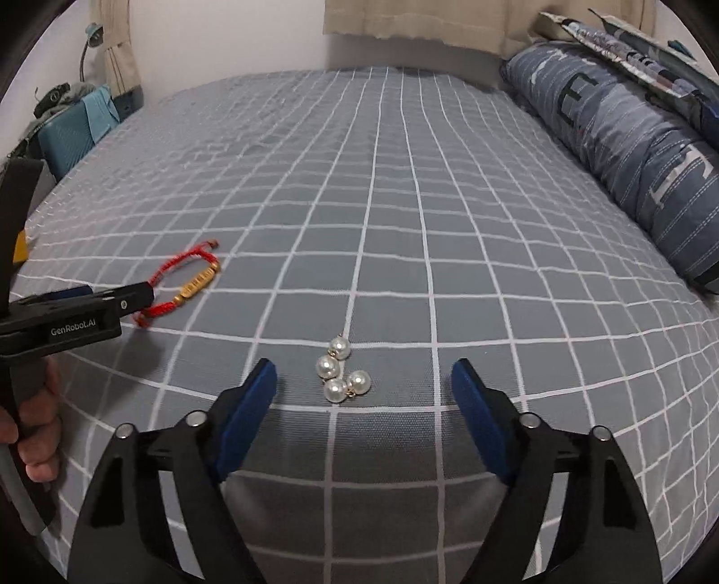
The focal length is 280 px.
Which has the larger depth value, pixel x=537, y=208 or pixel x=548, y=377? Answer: pixel x=537, y=208
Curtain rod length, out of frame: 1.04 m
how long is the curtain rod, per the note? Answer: The curtain rod is 1.04 m long.
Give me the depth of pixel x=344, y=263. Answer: about 19.2 cm
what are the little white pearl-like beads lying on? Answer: the grey checked bed cover
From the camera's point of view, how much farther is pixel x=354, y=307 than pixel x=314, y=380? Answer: about 3.3 cm
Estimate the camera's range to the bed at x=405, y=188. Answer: about 27.9 cm
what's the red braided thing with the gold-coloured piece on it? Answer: It looks like a red braided cord bracelet.
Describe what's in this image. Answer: A wrist-camera view over a grey and white checked bed, with the gripper's open fingers near a small pearl-like piece, another hand-held gripper holding a red braided bracelet on the left, and rolled blue bedding on the right.
